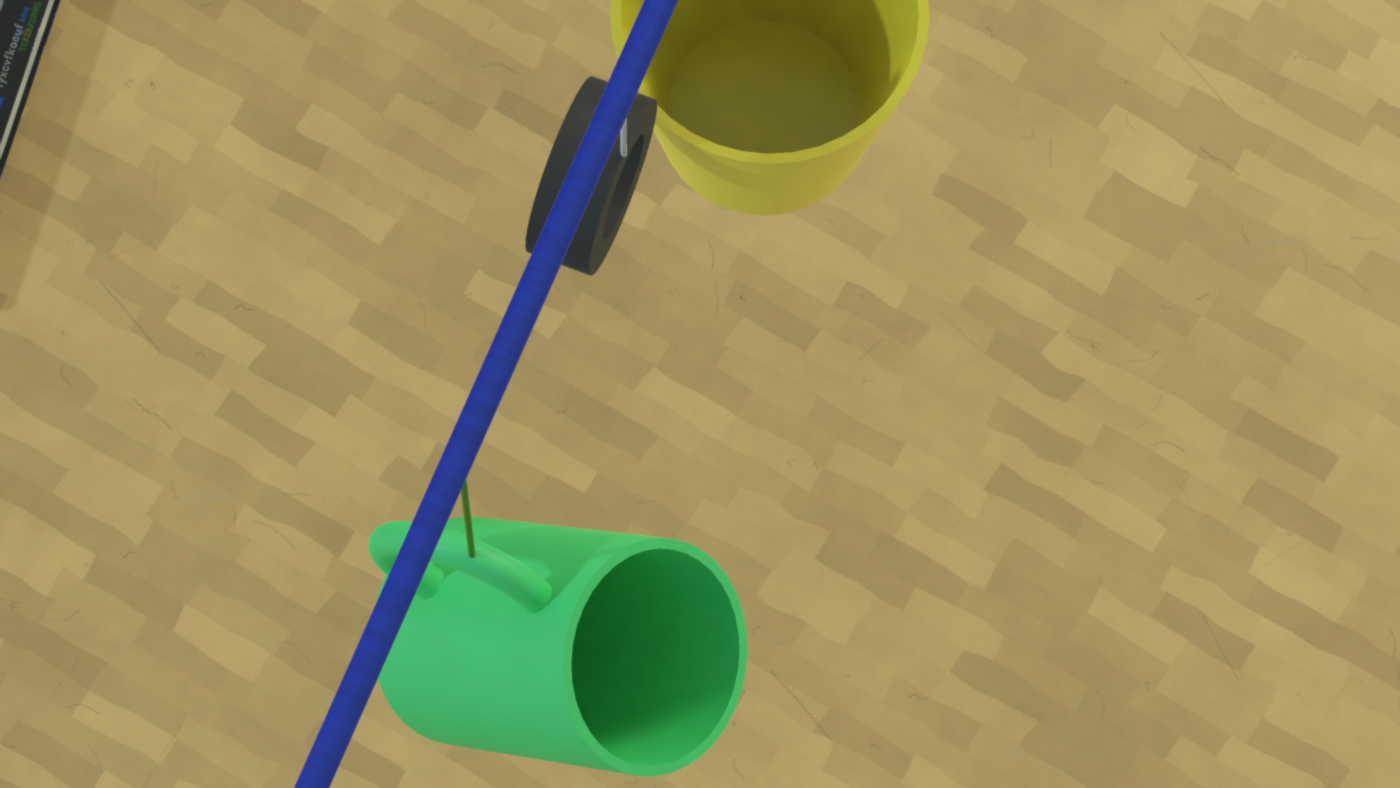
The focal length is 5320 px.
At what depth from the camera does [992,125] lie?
6.223 feet

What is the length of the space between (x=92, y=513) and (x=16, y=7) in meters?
0.18

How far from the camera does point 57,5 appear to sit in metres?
1.91

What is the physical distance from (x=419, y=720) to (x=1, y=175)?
0.42 metres

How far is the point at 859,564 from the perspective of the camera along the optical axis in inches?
72.77

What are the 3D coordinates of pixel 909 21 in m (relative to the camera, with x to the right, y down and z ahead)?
(0.060, -0.107, 1.527)

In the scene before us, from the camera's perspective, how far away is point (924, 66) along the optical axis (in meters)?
1.90

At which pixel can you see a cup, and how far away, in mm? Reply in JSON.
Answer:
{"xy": [776, 91], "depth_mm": 1595}

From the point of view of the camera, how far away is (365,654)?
136.1cm

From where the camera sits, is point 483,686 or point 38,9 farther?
point 38,9

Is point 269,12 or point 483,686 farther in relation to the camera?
point 269,12

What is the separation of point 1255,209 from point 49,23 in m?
0.44

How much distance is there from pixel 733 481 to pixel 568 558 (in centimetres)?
36.4

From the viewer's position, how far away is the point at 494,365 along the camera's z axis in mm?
1384

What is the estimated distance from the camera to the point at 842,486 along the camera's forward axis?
185.7 cm

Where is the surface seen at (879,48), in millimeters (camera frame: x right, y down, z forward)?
(53, -102, 1564)

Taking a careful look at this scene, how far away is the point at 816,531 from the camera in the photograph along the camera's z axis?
72.91 inches

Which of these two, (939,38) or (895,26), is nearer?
(895,26)
